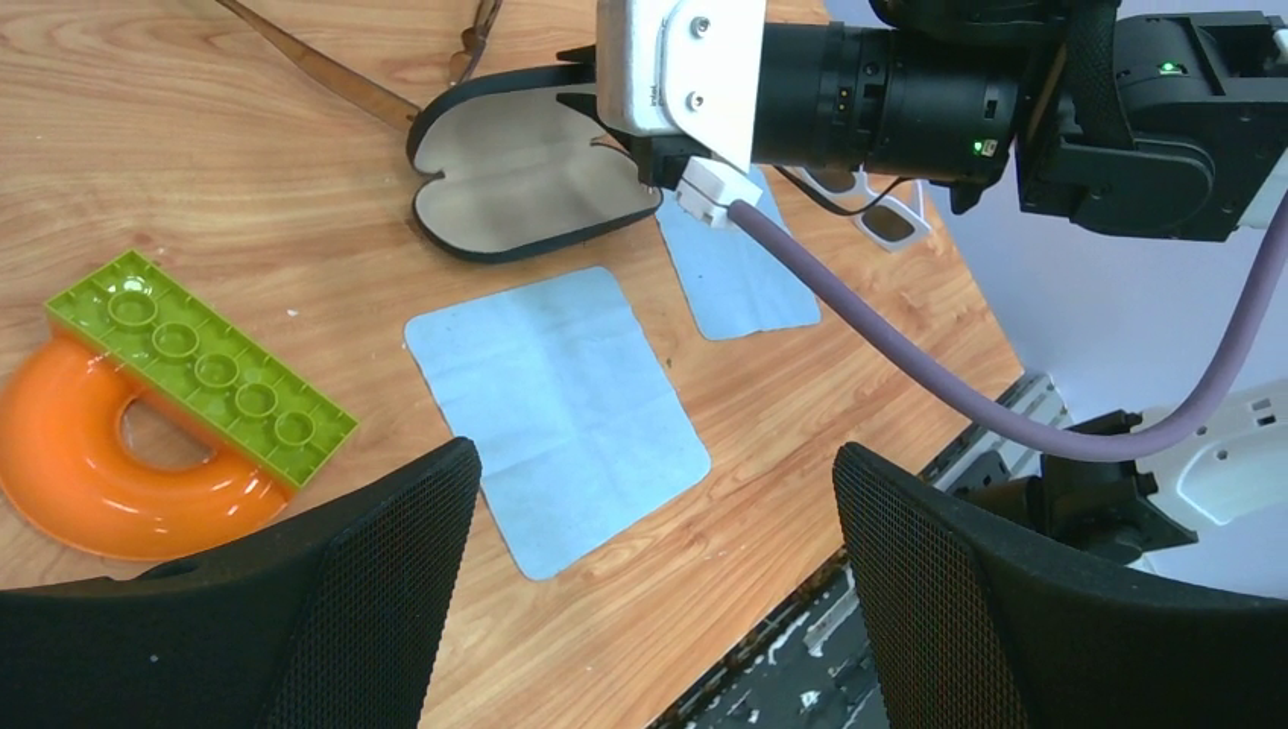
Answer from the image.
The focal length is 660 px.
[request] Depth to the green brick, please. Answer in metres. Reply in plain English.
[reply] In camera coordinates, the green brick has a depth of 0.221 m.
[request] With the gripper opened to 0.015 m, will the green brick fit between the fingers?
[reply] No.
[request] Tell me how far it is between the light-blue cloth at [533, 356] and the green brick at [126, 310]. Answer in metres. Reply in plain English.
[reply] distance from the light-blue cloth at [533, 356] to the green brick at [126, 310] is roughly 0.169 m
